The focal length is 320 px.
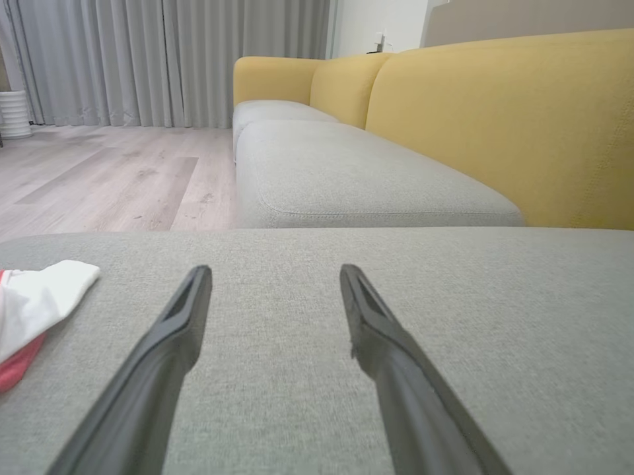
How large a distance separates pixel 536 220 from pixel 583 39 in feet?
1.22

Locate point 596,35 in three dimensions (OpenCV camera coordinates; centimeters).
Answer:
(54.6, -39.7, 68.3)

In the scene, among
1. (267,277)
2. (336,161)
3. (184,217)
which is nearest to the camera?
(267,277)

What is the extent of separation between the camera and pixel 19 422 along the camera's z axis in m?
0.14

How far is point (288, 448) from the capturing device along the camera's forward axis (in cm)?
15.6

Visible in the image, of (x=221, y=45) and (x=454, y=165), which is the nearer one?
(x=454, y=165)

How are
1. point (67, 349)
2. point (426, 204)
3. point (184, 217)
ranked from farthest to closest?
point (184, 217) > point (426, 204) > point (67, 349)

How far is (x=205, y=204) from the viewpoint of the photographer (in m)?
1.44

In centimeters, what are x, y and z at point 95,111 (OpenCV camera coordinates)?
(-226.3, -130.3, 306.1)

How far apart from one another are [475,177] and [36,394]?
973 millimetres

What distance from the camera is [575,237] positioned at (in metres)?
0.48

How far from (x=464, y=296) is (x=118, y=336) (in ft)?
0.91

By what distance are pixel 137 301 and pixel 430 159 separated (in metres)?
0.90

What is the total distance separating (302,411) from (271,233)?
0.25 meters

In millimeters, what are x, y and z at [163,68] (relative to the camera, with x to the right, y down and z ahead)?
(-1525, -1691, 3086)

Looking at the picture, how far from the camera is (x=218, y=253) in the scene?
32.8cm

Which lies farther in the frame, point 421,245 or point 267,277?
point 421,245

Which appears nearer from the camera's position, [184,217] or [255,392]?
[255,392]

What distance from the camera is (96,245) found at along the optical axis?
322mm

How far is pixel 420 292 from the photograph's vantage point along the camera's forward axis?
28.9 cm

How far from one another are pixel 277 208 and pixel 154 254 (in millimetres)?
296

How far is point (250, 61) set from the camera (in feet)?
8.47

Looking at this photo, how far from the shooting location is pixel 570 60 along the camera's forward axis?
0.70 meters
